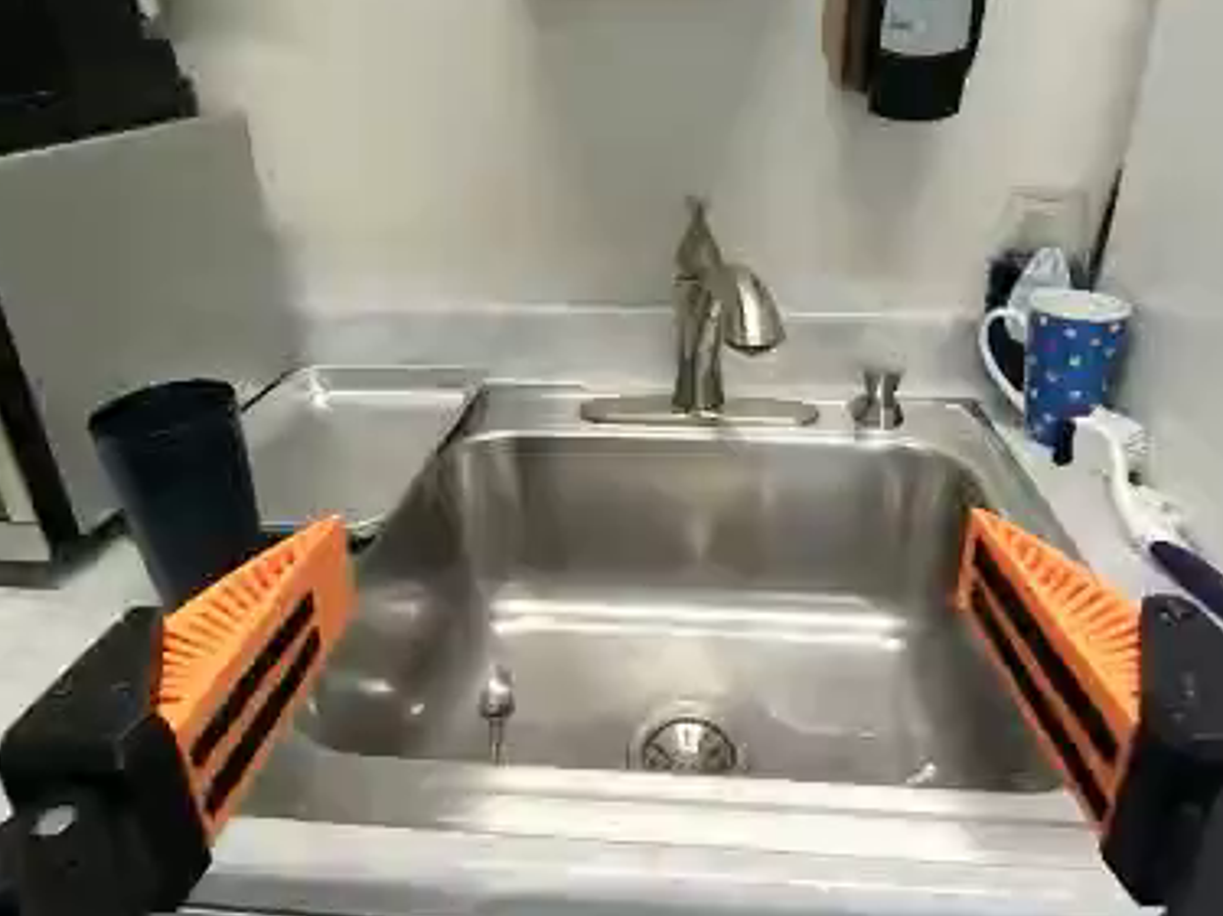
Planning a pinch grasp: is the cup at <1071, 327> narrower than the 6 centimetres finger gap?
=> nope
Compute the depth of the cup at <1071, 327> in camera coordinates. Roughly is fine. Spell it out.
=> seventy-three centimetres
